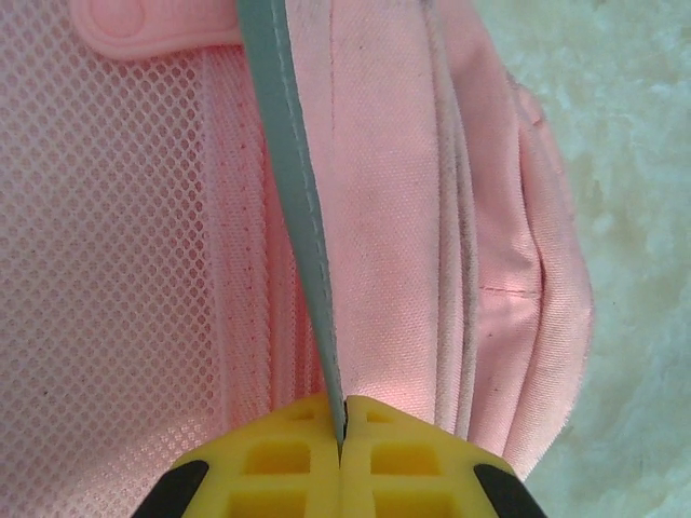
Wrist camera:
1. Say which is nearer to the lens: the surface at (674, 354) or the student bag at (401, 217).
The student bag at (401, 217)
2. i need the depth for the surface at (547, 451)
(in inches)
Approx. 10.1 inches
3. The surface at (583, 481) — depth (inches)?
Approx. 10.7 inches
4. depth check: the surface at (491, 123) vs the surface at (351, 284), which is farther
The surface at (491, 123)
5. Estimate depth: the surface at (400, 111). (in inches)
Approx. 4.2 inches
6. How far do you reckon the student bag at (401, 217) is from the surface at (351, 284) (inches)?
Approx. 0.8 inches
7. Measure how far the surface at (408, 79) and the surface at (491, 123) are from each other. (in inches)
Approx. 1.6 inches
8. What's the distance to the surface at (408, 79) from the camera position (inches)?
Approx. 4.3 inches
